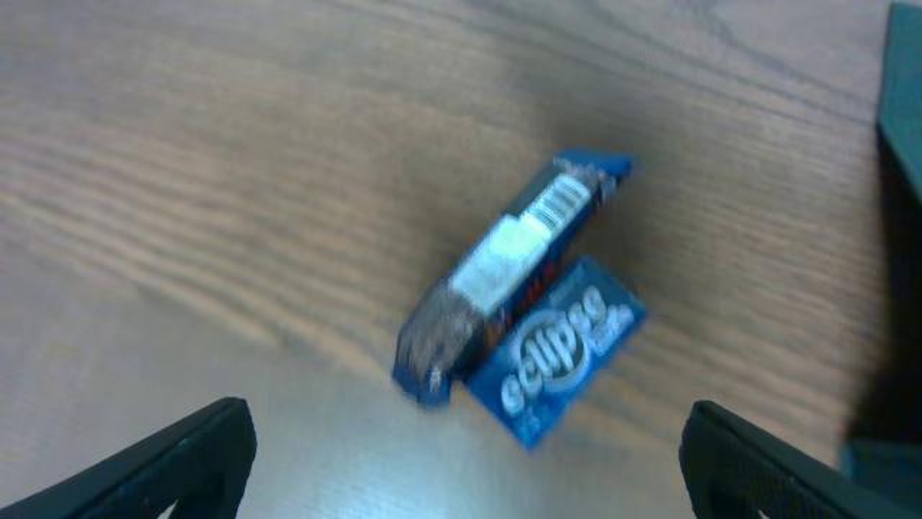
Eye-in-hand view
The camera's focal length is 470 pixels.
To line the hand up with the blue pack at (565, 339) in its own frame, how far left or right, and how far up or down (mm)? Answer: To center the blue pack at (565, 339) on the tool axis, the gripper moves 42 mm to the right and 41 mm down.
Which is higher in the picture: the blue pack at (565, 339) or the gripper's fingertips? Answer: In the picture, the blue pack at (565, 339) appears higher than the gripper's fingertips.
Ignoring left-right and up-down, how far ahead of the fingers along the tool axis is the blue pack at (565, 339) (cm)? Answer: Approx. 8.8 cm.
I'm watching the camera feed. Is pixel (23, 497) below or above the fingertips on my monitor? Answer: Pixel (23, 497) appears below the fingertips in the 2D image.
